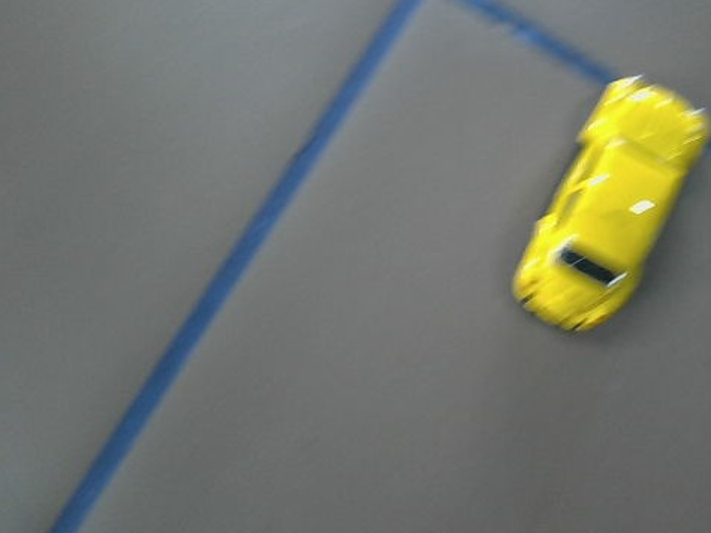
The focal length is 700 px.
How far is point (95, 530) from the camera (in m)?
0.286
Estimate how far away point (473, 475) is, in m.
0.303
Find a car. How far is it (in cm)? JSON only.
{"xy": [644, 136], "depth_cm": 31.8}
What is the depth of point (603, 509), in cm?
31.0
